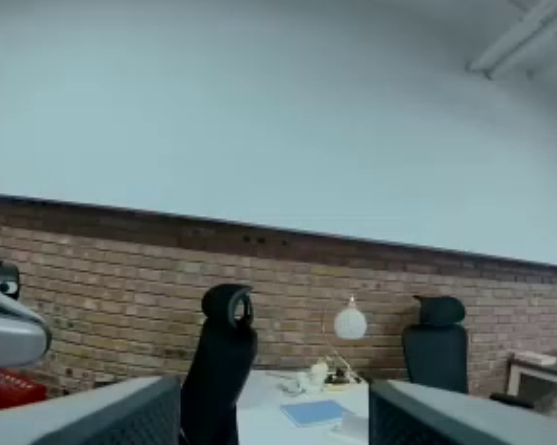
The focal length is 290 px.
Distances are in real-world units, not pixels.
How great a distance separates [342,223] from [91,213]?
1.232 m

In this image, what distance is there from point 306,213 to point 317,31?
42.84 inches

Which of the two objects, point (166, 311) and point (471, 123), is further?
point (471, 123)

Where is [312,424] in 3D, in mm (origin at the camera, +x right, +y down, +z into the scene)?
(108, 625, 779)

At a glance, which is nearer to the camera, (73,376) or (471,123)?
(73,376)

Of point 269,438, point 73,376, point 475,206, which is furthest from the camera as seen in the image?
point 475,206

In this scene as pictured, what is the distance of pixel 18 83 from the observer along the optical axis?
1.167m

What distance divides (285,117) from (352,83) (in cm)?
46.5

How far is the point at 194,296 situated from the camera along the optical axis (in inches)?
51.99

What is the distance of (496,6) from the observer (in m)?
1.509

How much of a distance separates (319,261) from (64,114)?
148.1 cm

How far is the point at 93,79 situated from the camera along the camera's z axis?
4.087 feet

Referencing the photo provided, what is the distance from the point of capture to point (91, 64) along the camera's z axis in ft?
4.118

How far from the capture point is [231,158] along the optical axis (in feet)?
4.309

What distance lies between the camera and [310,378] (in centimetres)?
104.9

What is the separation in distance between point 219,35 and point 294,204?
0.999m

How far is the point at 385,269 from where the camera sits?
1.514 metres

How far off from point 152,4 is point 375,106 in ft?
4.509

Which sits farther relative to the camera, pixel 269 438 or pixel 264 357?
pixel 264 357

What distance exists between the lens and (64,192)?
114.9 centimetres

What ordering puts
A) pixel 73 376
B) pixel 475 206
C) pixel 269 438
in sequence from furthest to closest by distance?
pixel 475 206 → pixel 73 376 → pixel 269 438

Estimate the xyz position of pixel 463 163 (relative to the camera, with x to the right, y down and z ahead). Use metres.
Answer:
(1.111, -0.363, 1.581)

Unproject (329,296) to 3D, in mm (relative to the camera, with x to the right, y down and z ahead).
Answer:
(260, 375, 1437)
